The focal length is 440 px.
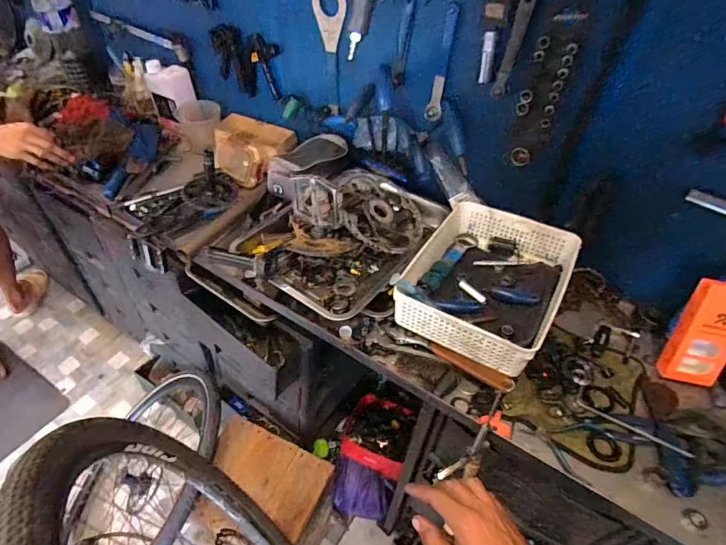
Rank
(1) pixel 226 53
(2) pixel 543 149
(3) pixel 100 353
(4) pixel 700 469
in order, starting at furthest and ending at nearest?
(3) pixel 100 353 > (1) pixel 226 53 > (2) pixel 543 149 > (4) pixel 700 469

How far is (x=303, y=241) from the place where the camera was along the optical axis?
2.622 ft

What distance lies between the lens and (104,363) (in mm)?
1680

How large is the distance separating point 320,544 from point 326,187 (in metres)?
1.065

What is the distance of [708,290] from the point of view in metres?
0.699

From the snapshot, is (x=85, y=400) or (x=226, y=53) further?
(x=85, y=400)

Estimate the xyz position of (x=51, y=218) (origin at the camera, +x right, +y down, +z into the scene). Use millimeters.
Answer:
(-1010, -175, 1390)

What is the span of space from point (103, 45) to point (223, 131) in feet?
1.685

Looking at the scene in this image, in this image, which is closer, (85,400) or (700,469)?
(700,469)

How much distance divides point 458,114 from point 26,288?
1.927 meters

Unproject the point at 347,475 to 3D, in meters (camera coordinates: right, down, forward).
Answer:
(-0.048, 0.607, 1.286)

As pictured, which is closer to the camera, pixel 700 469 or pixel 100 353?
pixel 700 469

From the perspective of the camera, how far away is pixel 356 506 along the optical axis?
50.45 inches

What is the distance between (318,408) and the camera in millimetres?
1312

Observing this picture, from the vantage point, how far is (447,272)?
0.850 metres

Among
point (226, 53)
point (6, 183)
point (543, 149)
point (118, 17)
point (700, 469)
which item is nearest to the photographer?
point (700, 469)

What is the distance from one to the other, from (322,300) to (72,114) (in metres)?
0.841

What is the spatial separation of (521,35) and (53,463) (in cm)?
87.6

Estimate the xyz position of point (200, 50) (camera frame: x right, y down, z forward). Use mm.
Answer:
(-406, -553, 1100)

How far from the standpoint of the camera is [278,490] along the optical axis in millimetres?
1005

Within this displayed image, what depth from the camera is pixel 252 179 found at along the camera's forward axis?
105.9 cm

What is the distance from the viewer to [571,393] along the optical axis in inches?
28.90

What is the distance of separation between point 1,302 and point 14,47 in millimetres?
979
